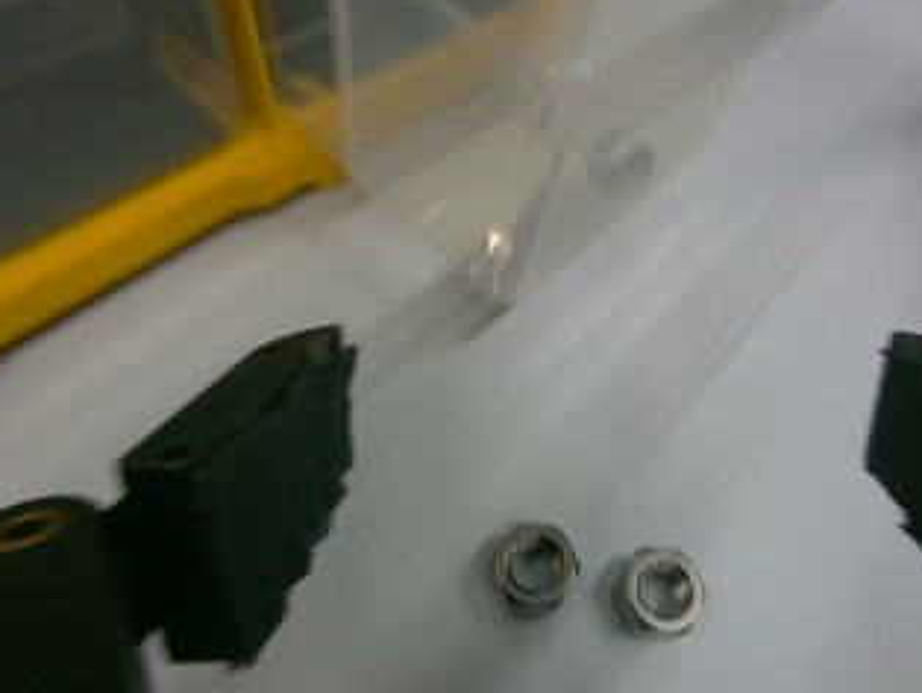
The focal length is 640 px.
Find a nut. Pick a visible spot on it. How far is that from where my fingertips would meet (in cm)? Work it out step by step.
Where the fingertips would meet: at (606, 383), depth ≈ 11.4 cm
Nut: at (662, 594), depth ≈ 17.2 cm
Ahead = object depth − fingertip depth = 17.2 − 11.4 = 5.8 cm
Right of the fingertips ≈ 2.0 cm
Down from the fingertips ≈ 6.1 cm
Distance = √(ahead² + right² + down²) = √(5.8² + 2.0² + 6.1²) = 8.7 cm
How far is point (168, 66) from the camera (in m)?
0.171
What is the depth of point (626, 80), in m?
0.126
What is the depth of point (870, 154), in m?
0.296
